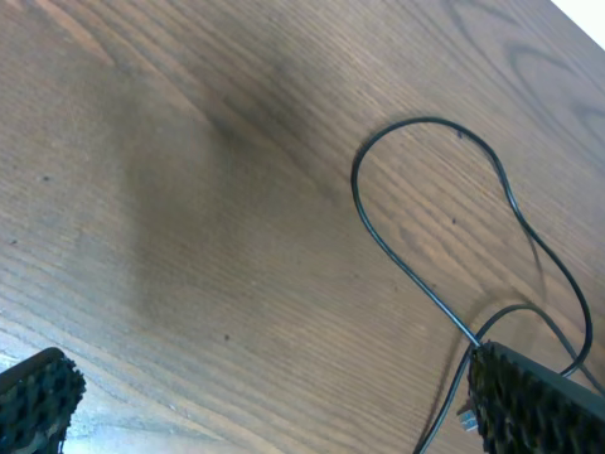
Measured from the camera, the surface at (226, 400) is 26 centimeters away.
A string stretched from the surface at (600, 216) to the surface at (69, 174) would measure 51 centimeters.
The distance of the surface at (393, 203) from the surface at (242, 405) is about 19 centimeters.
In terms of distance to the camera, between the surface at (393, 203) and the surface at (90, 179) the larger belongs to the surface at (393, 203).
